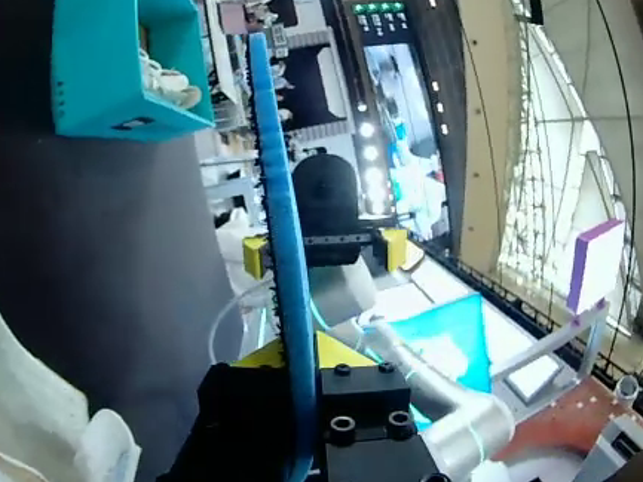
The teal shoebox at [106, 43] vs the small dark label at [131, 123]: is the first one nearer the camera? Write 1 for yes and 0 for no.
1
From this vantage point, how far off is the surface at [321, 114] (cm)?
Close to 630.9 centimeters.
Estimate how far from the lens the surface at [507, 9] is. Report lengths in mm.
Its depth is about 3399 millimeters.
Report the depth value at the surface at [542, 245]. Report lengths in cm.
Roughly 451.3 centimeters.
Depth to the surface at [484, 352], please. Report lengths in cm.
141.2 centimeters, roughly.
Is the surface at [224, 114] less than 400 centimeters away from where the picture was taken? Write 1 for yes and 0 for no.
1
